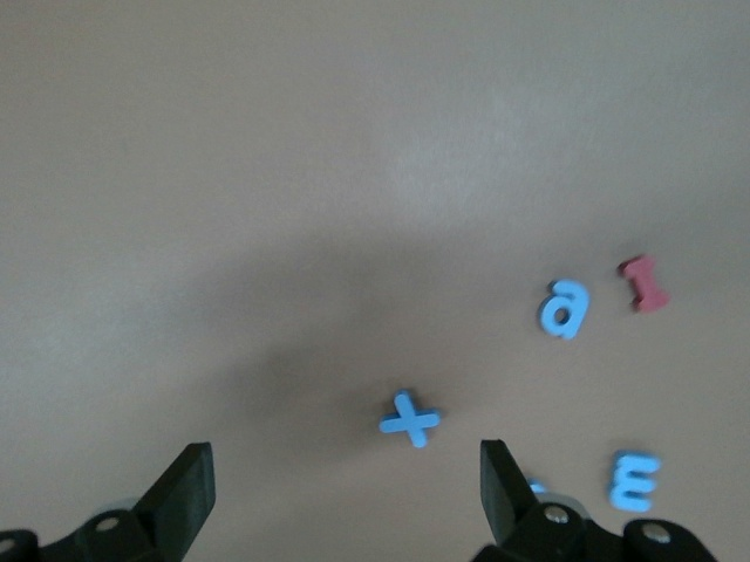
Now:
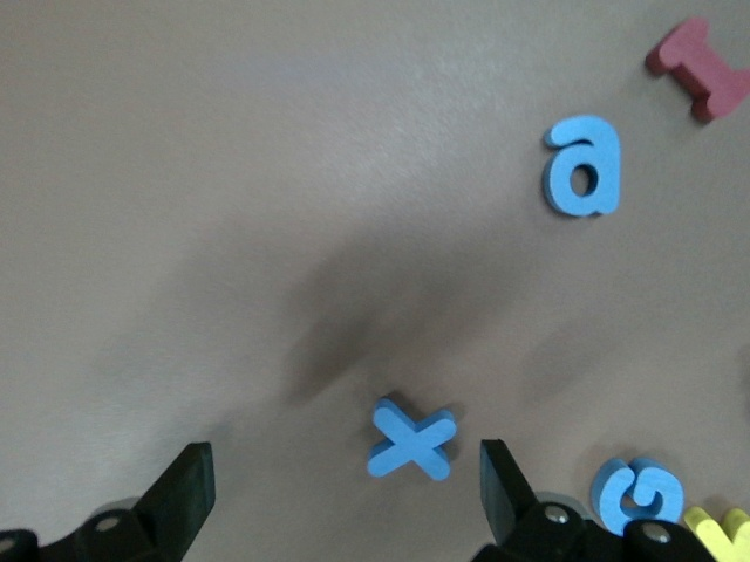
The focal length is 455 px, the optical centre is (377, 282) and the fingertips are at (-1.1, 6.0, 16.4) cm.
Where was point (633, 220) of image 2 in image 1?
[580, 346]
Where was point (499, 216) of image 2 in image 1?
[508, 316]
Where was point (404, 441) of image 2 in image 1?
[406, 418]
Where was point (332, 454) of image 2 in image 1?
[361, 410]
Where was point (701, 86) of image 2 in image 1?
[640, 292]
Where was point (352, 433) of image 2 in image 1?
[376, 402]
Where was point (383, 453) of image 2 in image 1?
[392, 420]
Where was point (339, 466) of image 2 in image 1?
[360, 419]
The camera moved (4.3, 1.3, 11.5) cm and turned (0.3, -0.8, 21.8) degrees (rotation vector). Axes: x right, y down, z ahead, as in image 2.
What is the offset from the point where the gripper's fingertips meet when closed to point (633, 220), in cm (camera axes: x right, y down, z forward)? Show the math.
Match in image 1: (580, 346)
Lens distortion: small
Without the rotation = (580, 346) rotated by (-0.3, 0.8, -21.8) degrees = (597, 267)
Parallax in y = 267 - 220 = 47 px
Pixels from centre = 267 - 282 = -15 px
Depth = (focal length * move down - pixels from centre * move ahead) / parallax = (455 * 1.3 - (-15) * 11.5) / 47 = (591.5 - (-172.5)) / 47 = 764 / 47 = 16.3 cm
Right of the camera: about 9.3 cm
Down from the camera: about -2.3 cm
Offset = (right, down, depth) - fingertips = (9.3, -2.3, 16.3) - (-1.1, 6.0, 16.4) = (10.4, -8.3, -0.1) cm
Would closing now pinch that exact spot? no
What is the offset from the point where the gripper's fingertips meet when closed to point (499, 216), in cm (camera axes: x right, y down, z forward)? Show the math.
Match in image 1: (508, 316)
Lens distortion: small
Without the rotation = (508, 316) rotated by (-0.3, 0.8, -21.8) degrees = (519, 266)
Parallax in y = 266 - 216 = 50 px
Pixels from centre = 266 - 282 = -16 px
Depth = (focal length * move down - pixels from centre * move ahead) / parallax = (455 * 1.3 - (-16) * 11.5) / 50 = (591.5 - (-184)) / 50 = 775.5 / 50 = 15.5 cm
Right of the camera = (x - centre x) * depth / focal length = (499 - 377) * 15.5 / 455 = 4.2 cm
Down from the camera = (y - centre y) * depth / focal length = (216 - 282) * 15.5 / 455 = -2.2 cm
Offset = (right, down, depth) - fingertips = (4.2, -2.2, 15.5) - (-1.1, 6.0, 16.4) = (5.3, -8.2, -0.9) cm
Would closing now pinch that exact spot? no
